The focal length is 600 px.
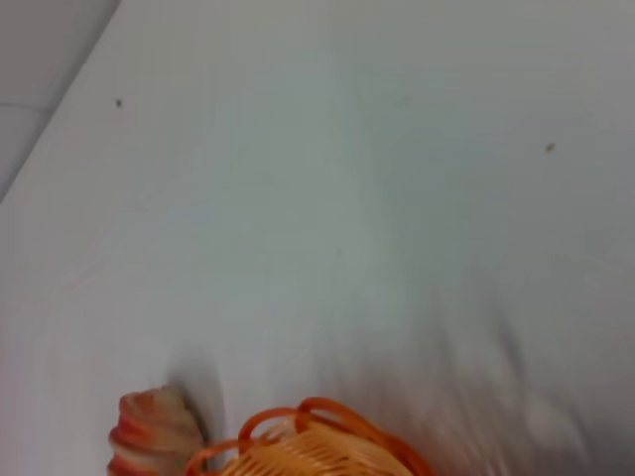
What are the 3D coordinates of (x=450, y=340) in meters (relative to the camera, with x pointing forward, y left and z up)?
(0.203, -0.043, -0.034)

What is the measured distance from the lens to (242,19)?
293mm

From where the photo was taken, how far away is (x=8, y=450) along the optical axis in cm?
60.9

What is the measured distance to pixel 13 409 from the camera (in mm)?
593

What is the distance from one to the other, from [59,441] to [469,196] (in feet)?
1.44

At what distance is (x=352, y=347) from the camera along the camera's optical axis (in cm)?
23.8

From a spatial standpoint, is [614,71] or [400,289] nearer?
[614,71]

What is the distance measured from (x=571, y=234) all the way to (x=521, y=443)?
6.6cm

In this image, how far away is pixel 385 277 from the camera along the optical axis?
8.85 inches

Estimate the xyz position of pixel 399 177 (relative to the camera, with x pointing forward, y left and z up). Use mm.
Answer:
(219, -27, 23)

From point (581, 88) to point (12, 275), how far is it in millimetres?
571

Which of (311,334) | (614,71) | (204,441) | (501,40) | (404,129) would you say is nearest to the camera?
(614,71)

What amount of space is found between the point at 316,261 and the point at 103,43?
0.894ft

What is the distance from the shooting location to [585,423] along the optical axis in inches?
6.68

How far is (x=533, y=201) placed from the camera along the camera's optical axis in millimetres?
181

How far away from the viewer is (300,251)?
0.26 m

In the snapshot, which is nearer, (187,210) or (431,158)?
(431,158)

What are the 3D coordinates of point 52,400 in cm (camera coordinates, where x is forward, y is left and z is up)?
(51.0, 22.8, -13.5)

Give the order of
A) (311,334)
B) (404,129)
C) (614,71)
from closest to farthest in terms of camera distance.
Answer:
(614,71), (404,129), (311,334)

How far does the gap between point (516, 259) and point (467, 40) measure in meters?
0.07

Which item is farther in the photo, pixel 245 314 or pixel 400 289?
pixel 245 314

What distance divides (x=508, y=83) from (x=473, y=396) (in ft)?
0.33

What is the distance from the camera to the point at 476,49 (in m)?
0.20
